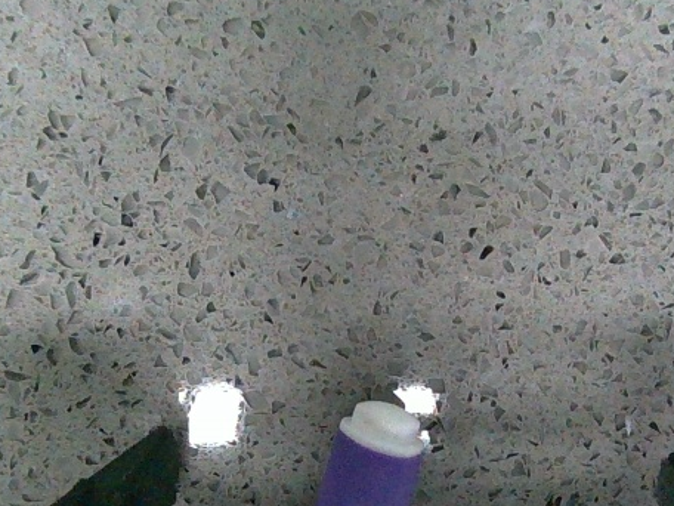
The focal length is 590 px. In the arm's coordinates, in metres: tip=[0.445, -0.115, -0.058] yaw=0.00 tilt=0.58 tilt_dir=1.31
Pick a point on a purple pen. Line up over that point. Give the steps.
Purple pen: at (370, 478)
Spot straight below the gripper: (413, 455)
Offset right in the image ≈ -0.007 m
Offset up in the image ≈ -0.004 m
Image right, in the arm's axes = (cos(yaw), sin(yaw)) = (cos(0.00), sin(0.00)) = (1.000, 0.000)
Image up, in the arm's axes = (-sin(yaw), cos(yaw)) = (0.000, 1.000)
Move = offset right × image right + offset up × image up = -0.007 × (1.000, 0.000) + (-0.004) × (0.000, 1.000) = (-0.007, -0.004) m
Goal = tip + move = (0.445, -0.115) + (-0.007, -0.004) = (0.438, -0.119) m
Distance to move = √((-0.007)² + (-0.004)²) = 0.008 m
Already lined up (within 0.02 m)? 0.008 < 0.02, so yes
